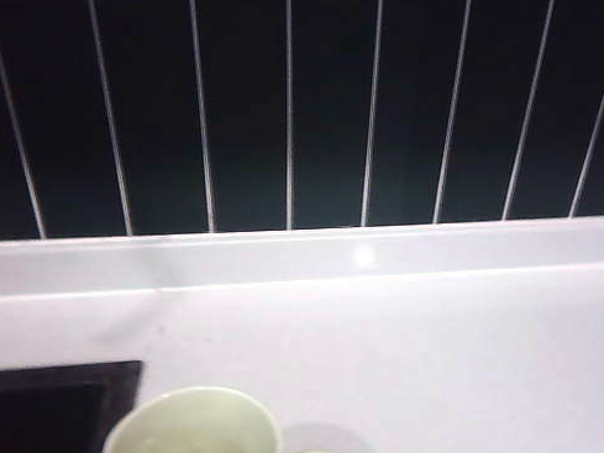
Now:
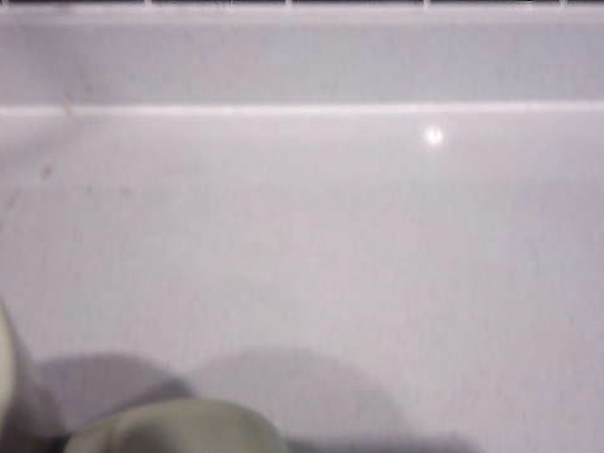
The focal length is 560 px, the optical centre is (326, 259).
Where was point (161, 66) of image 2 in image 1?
[217, 265]
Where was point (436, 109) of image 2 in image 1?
[371, 280]
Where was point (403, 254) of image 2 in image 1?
[361, 367]
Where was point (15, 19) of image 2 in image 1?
[136, 244]
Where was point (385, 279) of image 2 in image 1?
[354, 380]
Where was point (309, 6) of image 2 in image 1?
[300, 231]
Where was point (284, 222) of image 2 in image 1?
[298, 353]
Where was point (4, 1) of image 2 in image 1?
[129, 235]
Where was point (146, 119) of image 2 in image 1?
[206, 293]
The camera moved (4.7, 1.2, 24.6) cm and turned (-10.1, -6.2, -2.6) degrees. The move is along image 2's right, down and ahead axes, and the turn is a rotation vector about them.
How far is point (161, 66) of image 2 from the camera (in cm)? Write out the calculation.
Same point in image 1: (217, 265)
Lens distortion: small
Corrected for the turn = (217, 265) rotated by (10.1, 6.2, 2.6) degrees = (280, 162)
Disparity in x = 280 − 161 = 119 px
Pixels from centre = 280 − 326 = -46 px
Depth = (focal length × move right − pixels from centre × move ahead) / disparity = (560 × 4.7 − (-46) × 24.6) / 119 = (2632 − (-1131.6)) / 119 = 3763.6 / 119 = 31.6 cm
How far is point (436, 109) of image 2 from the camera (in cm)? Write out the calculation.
Same point in image 1: (371, 280)
Lens distortion: small
Corrected for the turn = (371, 280) rotated by (10.1, 6.2, 2.6) degrees = (435, 184)
Disparity in y = 184 − 109 = 75 px
Pixels from centre = 184 − 259 = -75 px
Depth = (focal length × move down − pixels from centre × move ahead) / disparity = (560 × 1.2 − (-75) × 24.6) / 75 = (672 − (-1845)) / 75 = 2517 / 75 = 33.6 cm
